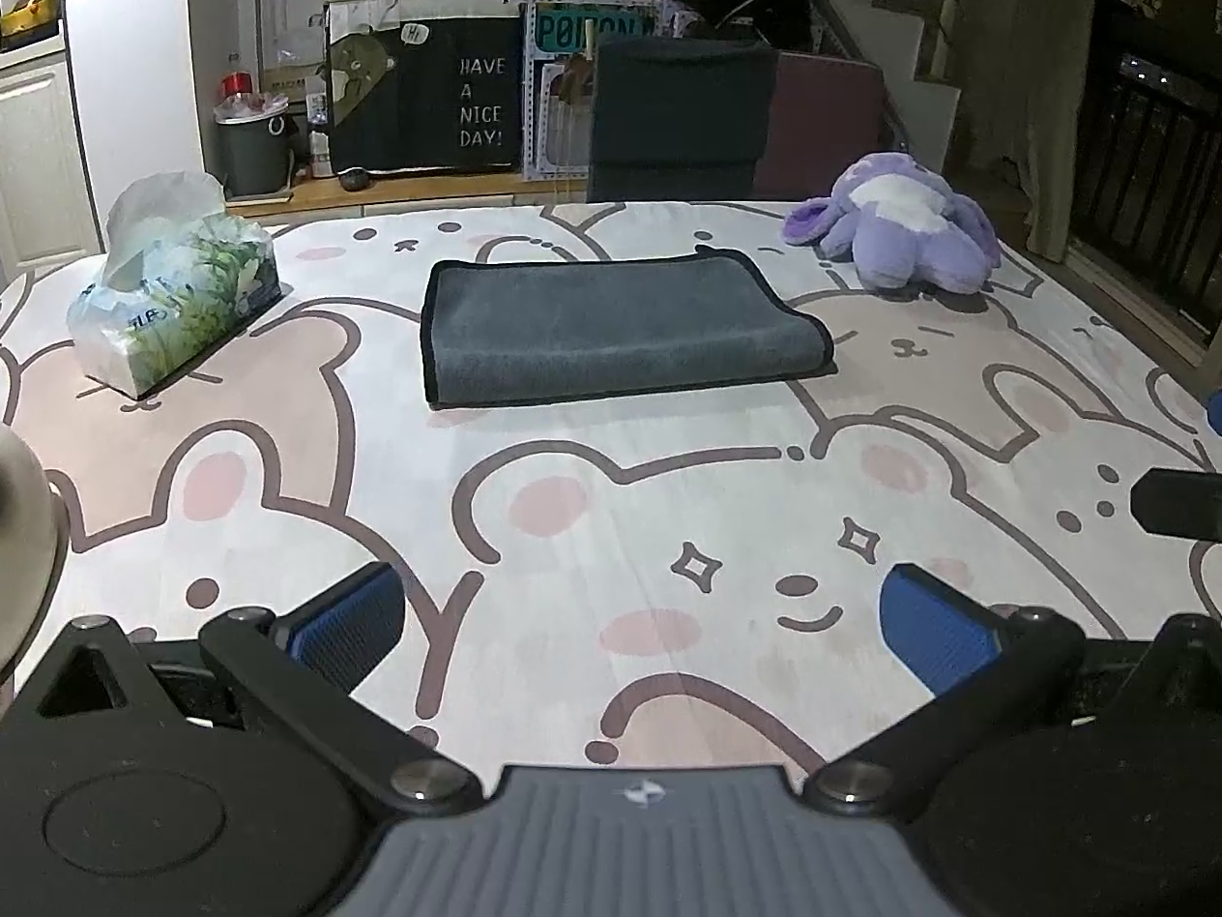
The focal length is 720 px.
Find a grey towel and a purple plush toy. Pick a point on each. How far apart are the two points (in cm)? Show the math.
Grey towel: at (507, 335), depth ≈ 53.2 cm
Purple plush toy: at (893, 217), depth ≈ 67.7 cm
Offset across the image ≈ 37.7 cm
Depth offset = 67.7 − 53.2 = 14.5 cm
Straight-line distance = √(offset across the image² + depth offset²) = √(37.7² + 14.5²) = 40.4 cm
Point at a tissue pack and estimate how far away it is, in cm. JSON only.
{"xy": [185, 274], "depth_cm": 46.3}
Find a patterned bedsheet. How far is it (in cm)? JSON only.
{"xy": [652, 579], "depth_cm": 37.4}
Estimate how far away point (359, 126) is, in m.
2.037
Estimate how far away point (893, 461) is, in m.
0.471
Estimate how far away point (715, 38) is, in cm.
201.9
